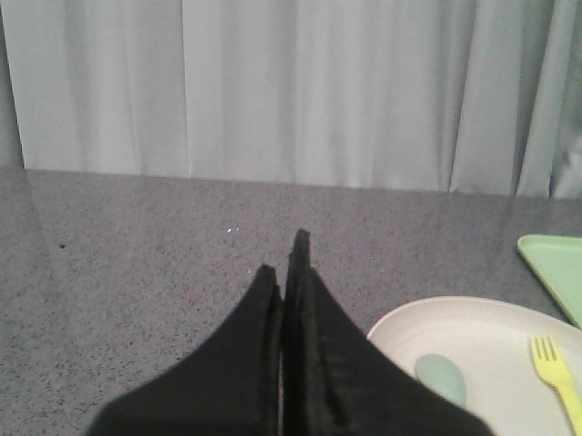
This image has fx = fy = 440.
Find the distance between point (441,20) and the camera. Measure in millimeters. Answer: 653 mm
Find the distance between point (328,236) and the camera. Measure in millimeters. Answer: 604 mm
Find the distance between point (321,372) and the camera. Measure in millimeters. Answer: 73 mm
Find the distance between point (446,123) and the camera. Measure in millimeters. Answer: 713 mm
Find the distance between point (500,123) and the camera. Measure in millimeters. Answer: 703 mm
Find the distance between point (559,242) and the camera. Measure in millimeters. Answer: 586 mm
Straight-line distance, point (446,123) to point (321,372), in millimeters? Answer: 700 mm
